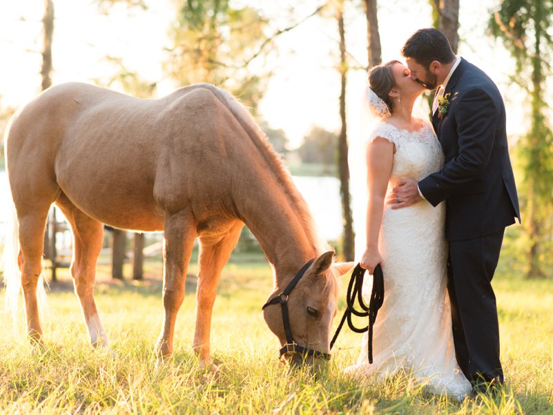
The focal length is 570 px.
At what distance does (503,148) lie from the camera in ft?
11.3

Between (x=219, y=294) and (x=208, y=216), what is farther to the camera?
(x=219, y=294)

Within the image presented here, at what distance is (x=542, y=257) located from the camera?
45.7ft

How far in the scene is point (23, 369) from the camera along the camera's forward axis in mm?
3537

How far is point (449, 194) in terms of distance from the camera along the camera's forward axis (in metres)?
3.37

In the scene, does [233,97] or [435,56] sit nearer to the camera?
[435,56]

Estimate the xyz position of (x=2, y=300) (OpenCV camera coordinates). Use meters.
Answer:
(-3.88, 1.32, 8.19)

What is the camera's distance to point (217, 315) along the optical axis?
729 cm

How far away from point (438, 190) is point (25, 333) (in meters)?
3.41

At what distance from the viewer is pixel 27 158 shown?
16.0 feet

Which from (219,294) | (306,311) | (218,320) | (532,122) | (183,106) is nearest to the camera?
(306,311)

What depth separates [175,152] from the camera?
3.87 m

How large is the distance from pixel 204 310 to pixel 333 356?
1070 mm

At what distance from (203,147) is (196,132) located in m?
0.13

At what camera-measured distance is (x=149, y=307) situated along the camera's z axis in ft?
25.3

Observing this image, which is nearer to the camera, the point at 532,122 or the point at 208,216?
the point at 208,216

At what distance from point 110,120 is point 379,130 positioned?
221cm

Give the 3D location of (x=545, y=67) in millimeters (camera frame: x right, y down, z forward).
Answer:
(6001, -3124, 12745)

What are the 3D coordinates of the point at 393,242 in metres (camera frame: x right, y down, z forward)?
(0.74, 0.22, 3.64)

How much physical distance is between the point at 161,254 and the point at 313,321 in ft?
55.8

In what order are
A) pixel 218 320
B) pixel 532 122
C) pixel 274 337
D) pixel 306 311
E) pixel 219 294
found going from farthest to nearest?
pixel 532 122
pixel 219 294
pixel 218 320
pixel 274 337
pixel 306 311

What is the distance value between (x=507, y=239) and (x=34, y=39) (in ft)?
42.4

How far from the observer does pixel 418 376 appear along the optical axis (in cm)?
351
